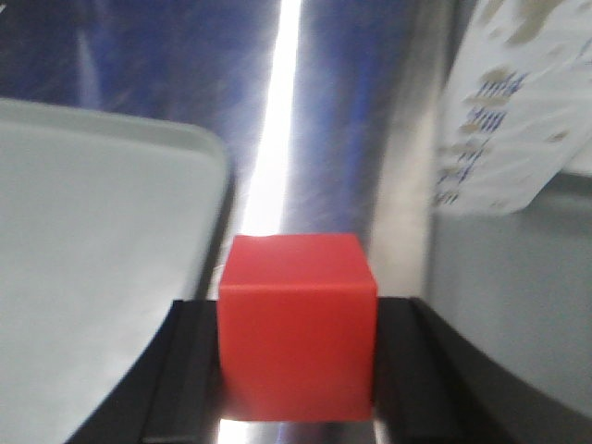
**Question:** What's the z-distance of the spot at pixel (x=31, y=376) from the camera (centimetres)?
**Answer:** 24 centimeters

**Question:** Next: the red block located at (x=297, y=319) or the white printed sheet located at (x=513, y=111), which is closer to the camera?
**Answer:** The red block

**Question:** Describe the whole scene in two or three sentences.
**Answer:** A red block is at the bottom centre, between the dark jaws of a gripper. Behind it, out of focus, are a pale grey, tray-like surface on the left, a shiny dark blue surface with a bright streak in the middle, and another grey area on the right. A white item with dark markings is at the top right.

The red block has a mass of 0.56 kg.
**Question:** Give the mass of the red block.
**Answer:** The red block has a mass of 0.56 kg.

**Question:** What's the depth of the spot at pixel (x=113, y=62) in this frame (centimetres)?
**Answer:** 33 centimeters

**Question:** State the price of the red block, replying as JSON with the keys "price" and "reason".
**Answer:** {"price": null, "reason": "The photo can't show what the red block costs."}

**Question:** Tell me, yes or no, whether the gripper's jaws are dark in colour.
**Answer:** Yes, the gripper's jaws are dark.

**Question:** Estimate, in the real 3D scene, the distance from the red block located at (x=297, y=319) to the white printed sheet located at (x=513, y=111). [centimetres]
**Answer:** 80 centimeters

